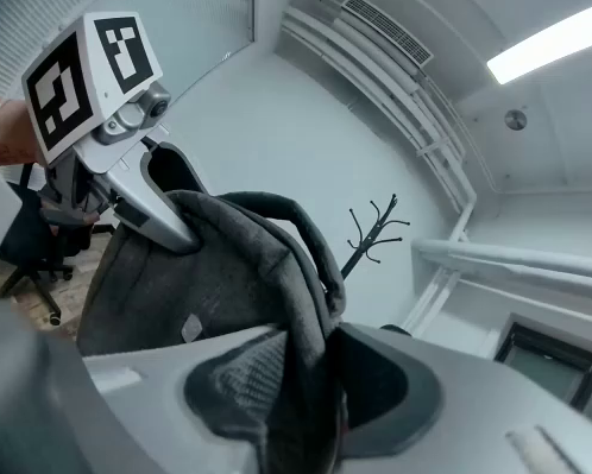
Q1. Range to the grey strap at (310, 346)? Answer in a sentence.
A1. By my estimate, the grey strap at (310, 346) is 9 cm from the camera.

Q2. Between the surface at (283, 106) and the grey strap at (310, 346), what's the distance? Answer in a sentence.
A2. Measured point to point, the surface at (283, 106) and the grey strap at (310, 346) are 205 cm apart.

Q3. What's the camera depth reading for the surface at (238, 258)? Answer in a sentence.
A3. The estimated depth of the surface at (238, 258) from the camera is 13 cm.

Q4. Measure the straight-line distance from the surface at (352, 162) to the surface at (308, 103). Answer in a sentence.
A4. The distance of the surface at (352, 162) from the surface at (308, 103) is about 78 cm.

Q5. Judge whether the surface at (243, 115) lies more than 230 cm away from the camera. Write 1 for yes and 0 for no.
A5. 0

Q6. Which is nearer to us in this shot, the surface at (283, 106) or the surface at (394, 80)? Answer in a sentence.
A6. Comparing the surface at (283, 106) and the surface at (394, 80), the smaller distance from the camera belongs to the surface at (394, 80).

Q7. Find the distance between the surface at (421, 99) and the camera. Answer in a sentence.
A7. From the lens, the surface at (421, 99) is about 121 cm away.

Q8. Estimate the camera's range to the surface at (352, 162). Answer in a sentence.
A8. Looking through the camera, the surface at (352, 162) is about 172 cm away.

